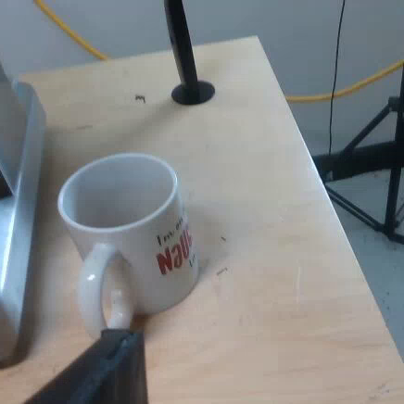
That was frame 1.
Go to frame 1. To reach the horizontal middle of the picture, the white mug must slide right.
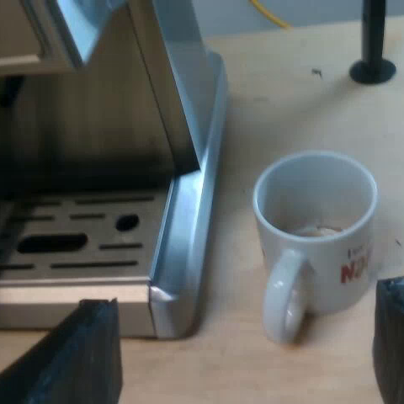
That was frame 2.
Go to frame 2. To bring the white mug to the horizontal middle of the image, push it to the left.
